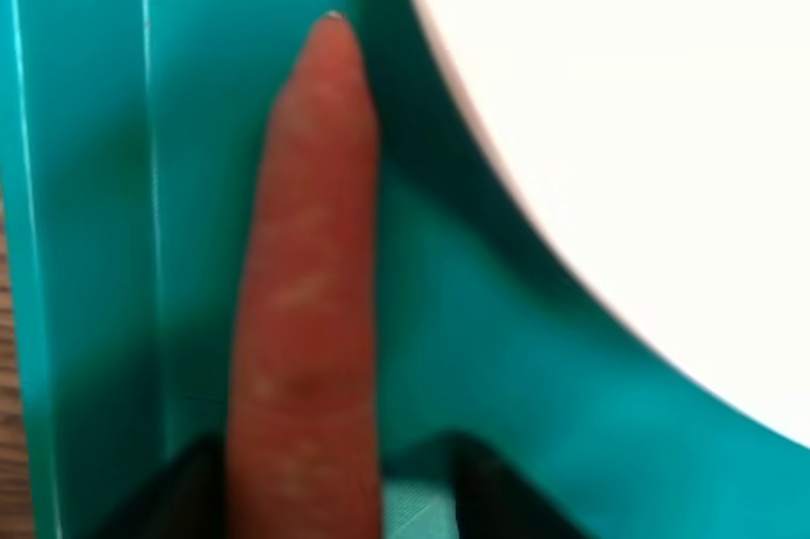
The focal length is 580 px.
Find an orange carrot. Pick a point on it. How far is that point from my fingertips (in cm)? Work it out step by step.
Where the fingertips would meet: pixel (337, 462), depth ≈ 9.5 cm
Orange carrot: pixel (303, 481), depth ≈ 8.1 cm
Forward = object depth − fingertip depth = 8.1 − 9.5 = -1.4 cm
Right of the fingertips ≈ -0.5 cm
Down from the fingertips ≈ -0.2 cm
Straight-line distance = √(forward² + right² + down²) = √((-1.4)² + (-0.5)² + (-0.2)²) = 1.5 cm
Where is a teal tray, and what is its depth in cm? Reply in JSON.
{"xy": [146, 27], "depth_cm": 8.7}
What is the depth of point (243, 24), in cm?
8.6
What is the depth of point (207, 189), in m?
0.09
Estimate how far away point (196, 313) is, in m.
0.10
